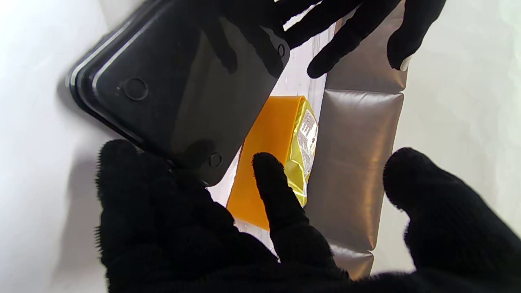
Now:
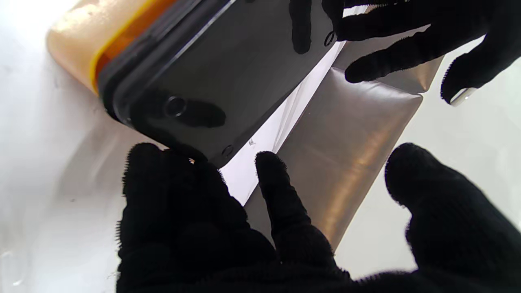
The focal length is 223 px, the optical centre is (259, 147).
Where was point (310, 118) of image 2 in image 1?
[324, 136]
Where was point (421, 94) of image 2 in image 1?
[401, 92]
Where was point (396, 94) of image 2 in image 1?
[382, 97]
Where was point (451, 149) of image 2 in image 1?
[436, 130]
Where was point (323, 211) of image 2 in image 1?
[359, 203]
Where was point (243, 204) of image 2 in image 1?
hidden
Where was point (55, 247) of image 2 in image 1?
out of view
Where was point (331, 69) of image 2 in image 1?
[325, 91]
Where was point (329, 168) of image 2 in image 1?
[353, 171]
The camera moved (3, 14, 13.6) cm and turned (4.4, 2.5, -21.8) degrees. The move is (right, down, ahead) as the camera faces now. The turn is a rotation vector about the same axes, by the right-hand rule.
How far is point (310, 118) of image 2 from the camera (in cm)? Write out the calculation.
Same point in image 1: (324, 136)
Lens distortion: small
Without the rotation = (324, 136) rotated by (-4.4, -2.5, 21.8) degrees = (310, 176)
Shift in y = 176 − 118 = 58 px
Pixels from centre = 176 − 147 = 29 px
Depth = (focal length × move down − pixels from centre × move ahead) ÷ shift = (223 × 14 − 29 × 13.6) ÷ 58 = (3122 − 394.4) ÷ 58 = 2727.6 ÷ 58 = 47.0 cm
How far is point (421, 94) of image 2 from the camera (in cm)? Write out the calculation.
Same point in image 1: (401, 92)
Lens distortion: small
Without the rotation = (401, 92) rotated by (-4.4, -2.5, 21.8) degrees = (394, 163)
Shift in y = 163 − 94 = 69 px
Pixels from centre = 163 − 147 = 16 px
Depth = (focal length × move down − pixels from centre × move ahead) ÷ shift = (223 × 14 − 16 × 13.6) ÷ 69 = (3122 − 217.6) ÷ 69 = 2904.4 ÷ 69 = 42.1 cm
